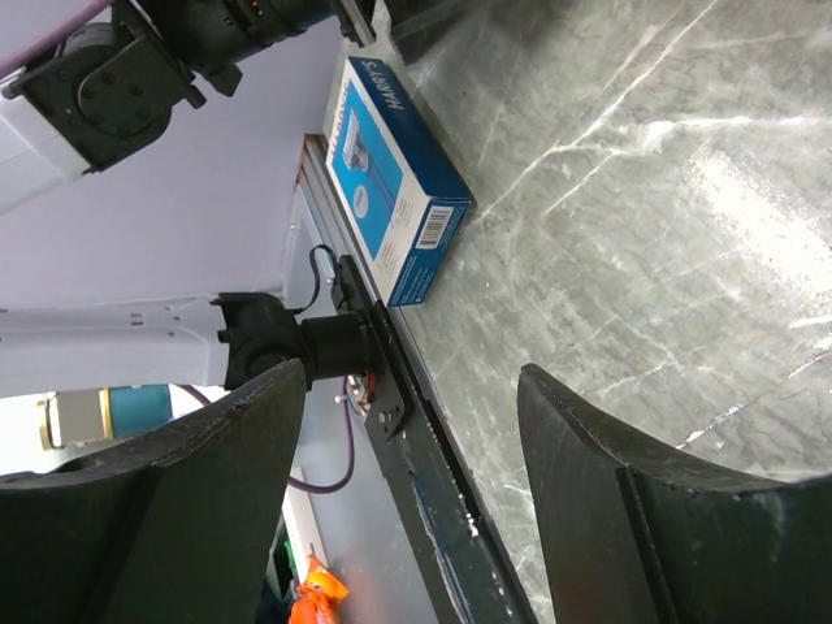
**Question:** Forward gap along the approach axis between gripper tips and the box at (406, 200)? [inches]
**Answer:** About 8.3 in

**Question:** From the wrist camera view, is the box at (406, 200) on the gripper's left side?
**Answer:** Yep

